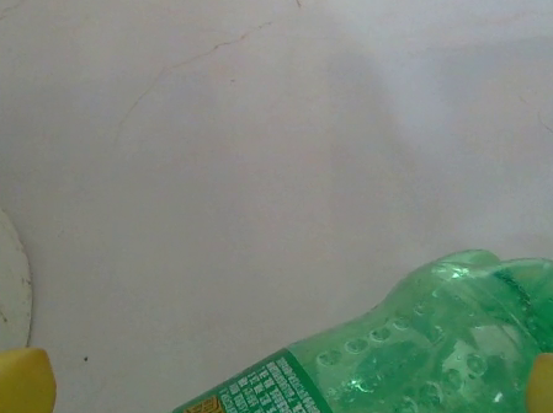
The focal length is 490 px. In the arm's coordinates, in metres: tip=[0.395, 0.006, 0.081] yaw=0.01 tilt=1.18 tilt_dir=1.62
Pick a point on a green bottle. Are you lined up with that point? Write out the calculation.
Green bottle: pixel (400, 402)
Where the gripper would land, going straight down: (295, 393)
Gap right in the picture: about 0.022 m
Gap up in the picture: about -0.002 m
Picture right, in the arm's axes = (cos(yaw), sin(yaw)) = (cos(0.01), sin(0.01)) = (1.000, 0.010)
Picture up, in the arm's axes = (-sin(yaw), cos(yaw)) = (-0.010, 1.000)
Move = gap right * picture right + gap up * picture up = 0.022 * (1.000, 0.010) + (-0.002) * (-0.010, 1.000) = (0.022, -0.002) m
New position = tip + move = (0.395, 0.006) + (0.022, -0.002) = (0.417, 0.004) m
Length of the move = sqrt(0.022^2 + (-0.002)^2) = 0.022 m
Lined up (within 0.02 m)? 0.022 >= 0.02, so no
